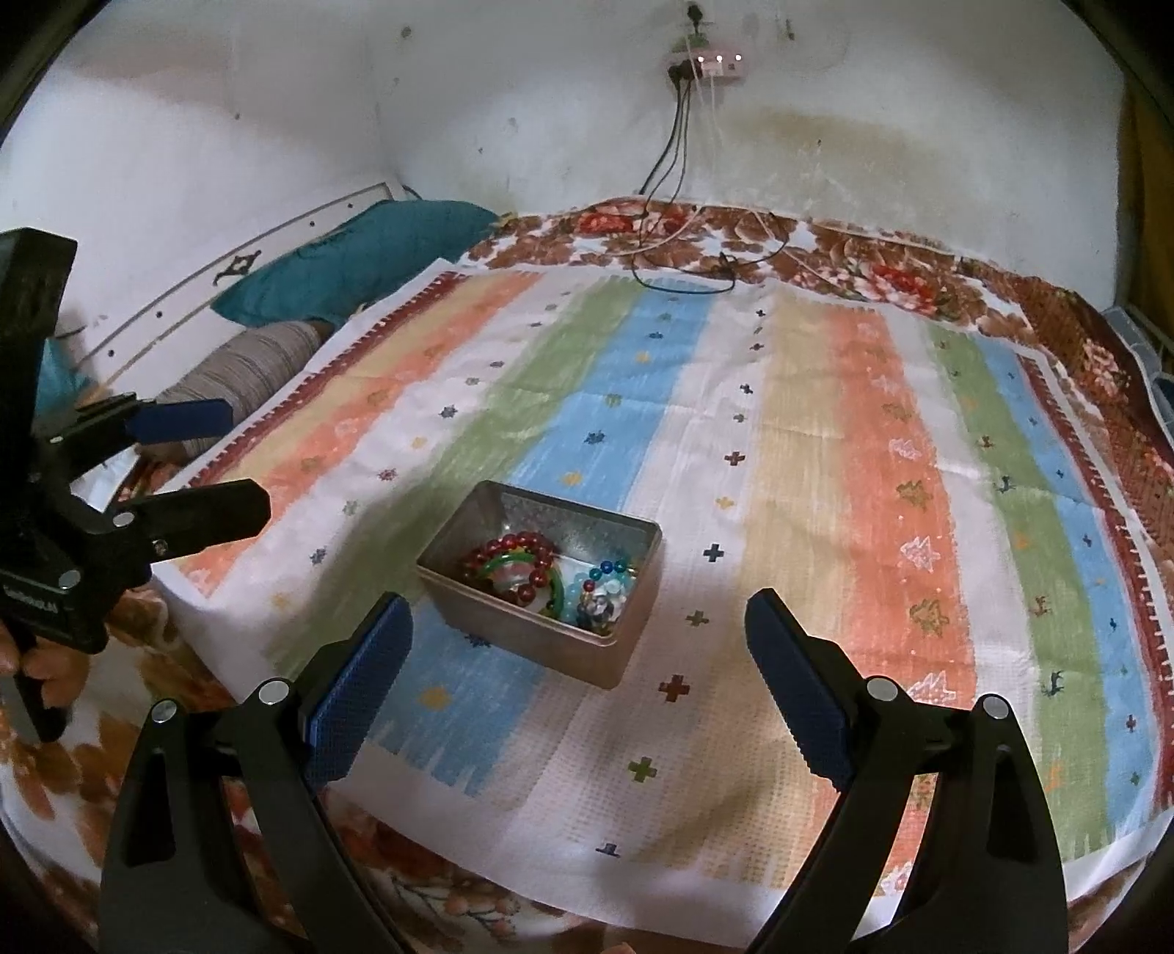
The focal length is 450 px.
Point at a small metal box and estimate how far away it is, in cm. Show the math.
Location: (593, 534)
Opposite edges: (509, 650), (566, 500)
Span in pixels = sqrt((566 - 509)^2 + (650 - 500)^2) = 160 px
Actual span: about 11.0 cm
Depth = focal length * actual span / span in pixels = 450 * 11.0 / 160 = 30.9 cm
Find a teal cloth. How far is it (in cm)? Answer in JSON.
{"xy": [389, 243], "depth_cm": 85.2}
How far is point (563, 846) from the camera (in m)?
0.185
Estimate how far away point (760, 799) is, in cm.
19.7
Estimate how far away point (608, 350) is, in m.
0.590
